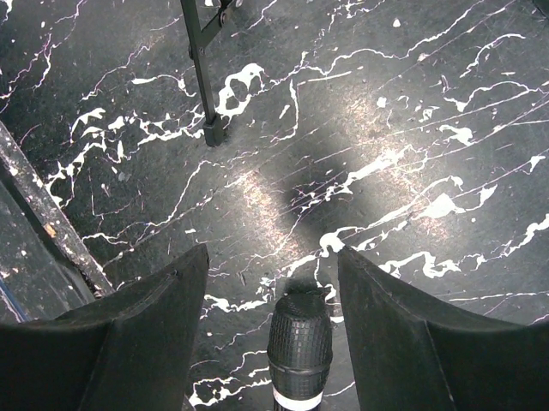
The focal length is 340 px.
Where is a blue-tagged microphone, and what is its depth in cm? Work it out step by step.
Position in the image: (300, 337)
Opposite edges: (268, 352), (331, 352)
Size in pixels = 331 - 268 = 63 px
Real size ≈ 4.3 cm
Depth = focal length * real size / size in pixels = 340 * 4.3 / 63 = 23.2 cm
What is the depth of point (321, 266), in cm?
24.7
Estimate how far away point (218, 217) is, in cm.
25.5
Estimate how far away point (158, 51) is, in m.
0.242
